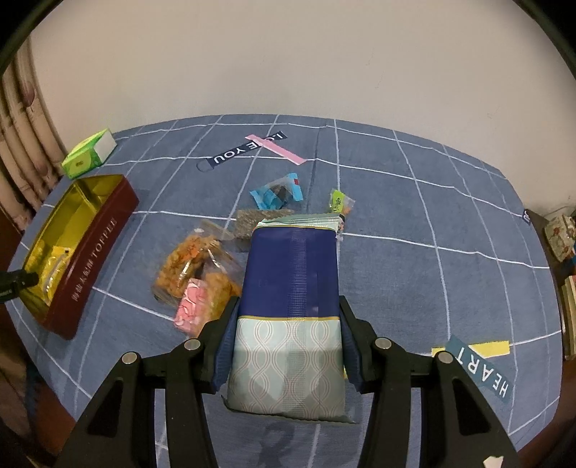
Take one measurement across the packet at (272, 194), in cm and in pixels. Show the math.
True span ~ 5.4 cm
Endpoints: (255, 201), (299, 185)
Span in pixels = sqrt((299 - 255)**2 + (201 - 185)**2) = 47 px
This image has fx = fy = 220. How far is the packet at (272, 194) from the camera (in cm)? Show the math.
Distance from the camera = focal length * true span / span in pixels = 220 * 5.4 / 47 = 25.3 cm
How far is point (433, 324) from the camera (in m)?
0.173
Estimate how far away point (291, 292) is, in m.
0.109
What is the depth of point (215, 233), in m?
0.237
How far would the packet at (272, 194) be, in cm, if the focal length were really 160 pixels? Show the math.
Distance from the camera = focal length * true span / span in pixels = 160 * 5.4 / 47 = 18.4 cm
